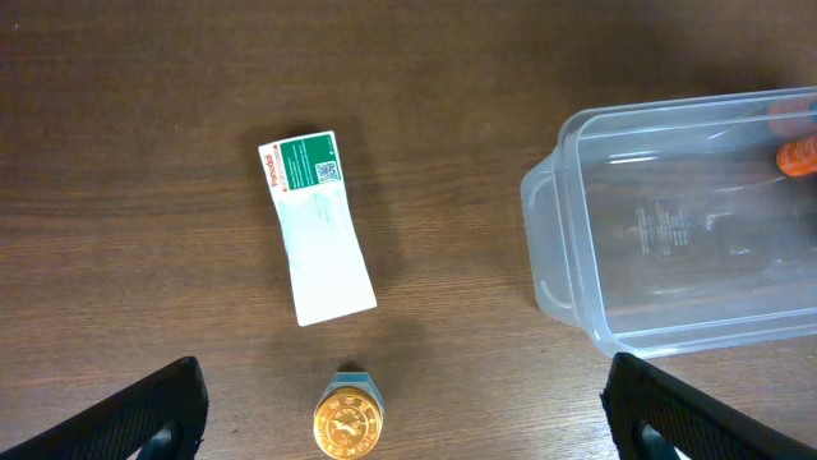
<question>What is the lateral distance, with direction, from the gripper tips to the small gold-capped jar (centimetres)? No need to be exact. Return JSON. Use signs: + is right.</question>
<answer>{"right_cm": -3}</answer>
<question>Along the approach vector, what's the offset from the TCP to the small gold-capped jar (centimetres)? No need to be exact. Return JSON.</question>
<answer>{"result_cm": 10}</answer>
